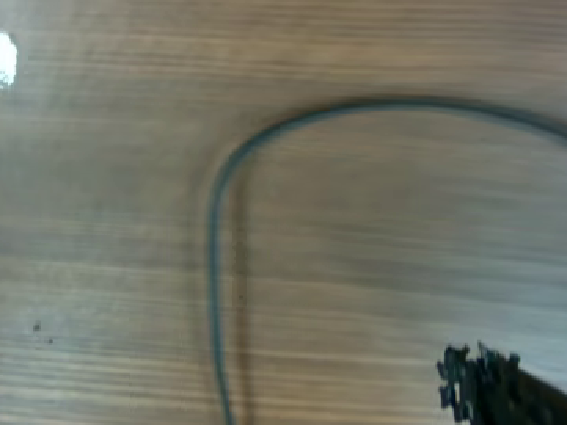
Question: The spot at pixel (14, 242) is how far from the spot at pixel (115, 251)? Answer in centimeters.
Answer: 4.5 cm

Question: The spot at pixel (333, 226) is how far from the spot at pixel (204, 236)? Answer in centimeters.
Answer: 5.3 cm

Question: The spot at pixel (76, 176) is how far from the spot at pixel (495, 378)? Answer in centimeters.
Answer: 16.7 cm

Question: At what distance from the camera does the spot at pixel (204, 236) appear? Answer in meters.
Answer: 0.210 m

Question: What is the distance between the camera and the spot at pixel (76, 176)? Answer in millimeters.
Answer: 199 mm

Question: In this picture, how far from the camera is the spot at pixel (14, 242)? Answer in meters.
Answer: 0.209 m

